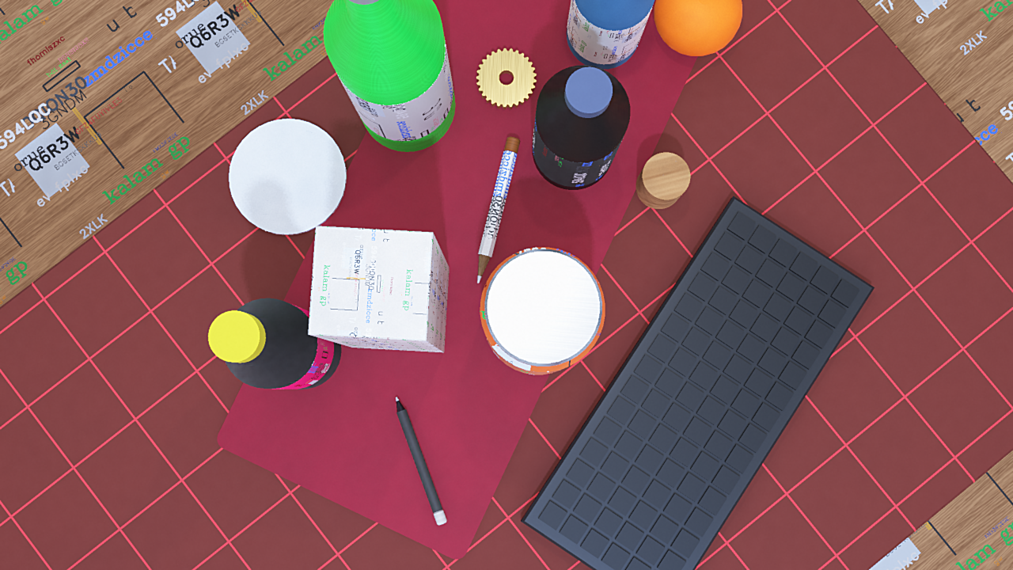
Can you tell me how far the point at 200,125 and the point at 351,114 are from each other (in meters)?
0.929

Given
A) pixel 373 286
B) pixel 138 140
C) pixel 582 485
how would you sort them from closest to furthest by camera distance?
pixel 373 286, pixel 582 485, pixel 138 140

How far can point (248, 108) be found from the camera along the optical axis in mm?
1786

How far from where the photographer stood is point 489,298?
769mm

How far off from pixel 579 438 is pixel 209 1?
1185mm

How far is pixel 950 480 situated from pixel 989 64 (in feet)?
3.585

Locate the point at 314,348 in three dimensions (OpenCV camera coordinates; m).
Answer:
(-0.129, 0.043, 0.783)

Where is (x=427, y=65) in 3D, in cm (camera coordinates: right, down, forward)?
(-5.0, -13.9, 73.6)

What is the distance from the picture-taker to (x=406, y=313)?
0.707 meters

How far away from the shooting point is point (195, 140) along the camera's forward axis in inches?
70.14

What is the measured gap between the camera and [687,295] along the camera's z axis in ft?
2.945

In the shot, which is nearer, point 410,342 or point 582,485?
point 410,342

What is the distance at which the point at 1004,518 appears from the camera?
1.728 meters

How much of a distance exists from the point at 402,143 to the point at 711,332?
27.8 cm

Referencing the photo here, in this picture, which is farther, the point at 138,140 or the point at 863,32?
the point at 138,140

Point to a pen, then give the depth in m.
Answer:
(420,464), 0.892 m

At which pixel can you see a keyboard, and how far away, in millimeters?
[699,399], 890 millimeters

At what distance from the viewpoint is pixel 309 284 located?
2.997 ft

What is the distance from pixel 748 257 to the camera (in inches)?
35.44
